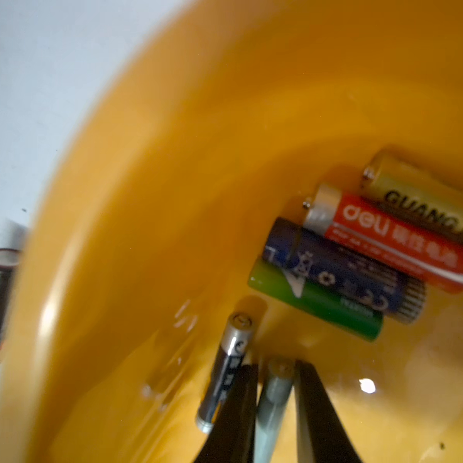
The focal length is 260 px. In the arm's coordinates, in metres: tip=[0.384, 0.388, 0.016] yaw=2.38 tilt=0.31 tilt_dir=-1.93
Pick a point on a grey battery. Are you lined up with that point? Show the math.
Grey battery: pixel (272, 396)
Going straight down, the gripper lands at: (272, 378)
Gap right in the image ≈ 0.001 m
Gap up in the image ≈ -0.004 m
Image right, in the arm's axes = (cos(yaw), sin(yaw)) = (cos(2.38), sin(2.38)) = (-0.724, 0.690)
Image up, in the arm's axes = (-sin(yaw), cos(yaw)) = (-0.690, -0.724)
Move = gap right * image right + gap up * image up = 0.001 * (-0.724, 0.690) + (-0.004) * (-0.690, -0.724) = (0.002, 0.004) m
Goal = tip + move = (0.384, 0.388) + (0.002, 0.004) = (0.386, 0.392) m
Length of the move = sqrt(0.002^2 + 0.004^2) = 0.004 m
Lined up (within 0.02 m)? 0.004 < 0.02, so yes
